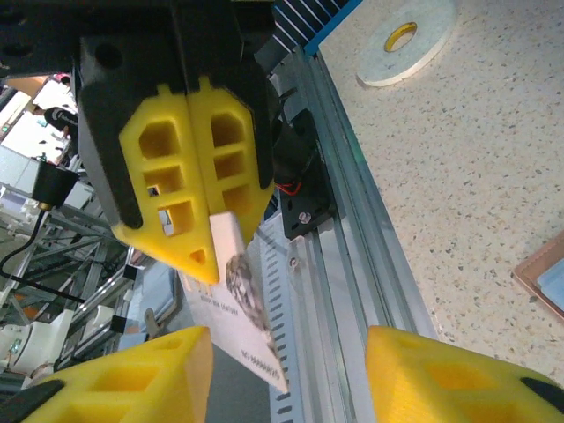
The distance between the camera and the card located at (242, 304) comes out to 11 centimeters.
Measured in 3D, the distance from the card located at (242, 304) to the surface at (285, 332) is 25 centimeters.
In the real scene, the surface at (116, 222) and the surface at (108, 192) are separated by 1 centimeter, point to point.
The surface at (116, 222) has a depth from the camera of 9 centimeters.
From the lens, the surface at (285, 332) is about 34 centimeters away.
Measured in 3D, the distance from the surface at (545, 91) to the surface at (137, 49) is 30 centimeters.
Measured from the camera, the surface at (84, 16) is 8 centimeters away.
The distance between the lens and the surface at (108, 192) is 9 centimeters.
